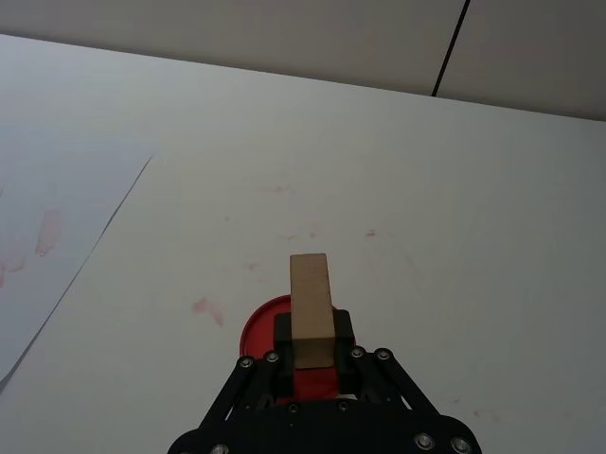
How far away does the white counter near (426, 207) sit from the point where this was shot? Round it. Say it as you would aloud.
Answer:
thirty-one centimetres
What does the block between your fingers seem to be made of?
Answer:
Probably wood
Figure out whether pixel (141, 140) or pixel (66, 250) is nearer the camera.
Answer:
pixel (66, 250)
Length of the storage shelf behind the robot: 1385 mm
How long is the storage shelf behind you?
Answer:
The storage shelf behind me is 1385 mm long.
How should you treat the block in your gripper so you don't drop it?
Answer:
Keep a firm, steady grip
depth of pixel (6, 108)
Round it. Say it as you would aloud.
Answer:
thirty-three centimetres
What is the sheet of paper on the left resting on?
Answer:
The sheet of paper is on the white table.
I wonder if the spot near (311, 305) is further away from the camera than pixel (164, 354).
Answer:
no
